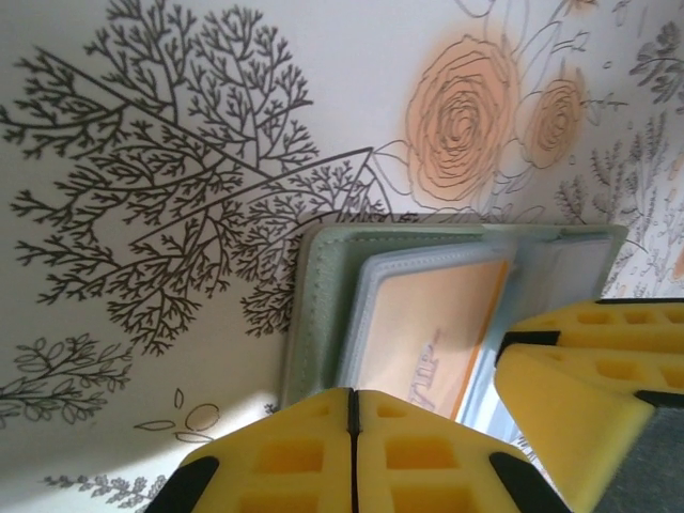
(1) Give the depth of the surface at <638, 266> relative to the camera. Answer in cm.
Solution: approx. 22.1 centimeters
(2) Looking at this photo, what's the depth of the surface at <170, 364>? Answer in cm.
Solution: approx. 8.0 centimeters
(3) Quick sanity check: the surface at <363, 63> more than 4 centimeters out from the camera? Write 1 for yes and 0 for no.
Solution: 1
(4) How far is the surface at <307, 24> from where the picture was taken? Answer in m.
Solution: approx. 0.070 meters
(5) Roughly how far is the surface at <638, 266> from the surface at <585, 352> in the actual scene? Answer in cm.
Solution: approx. 14.6 centimeters
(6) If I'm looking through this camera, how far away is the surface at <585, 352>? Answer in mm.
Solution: approx. 111 millimeters
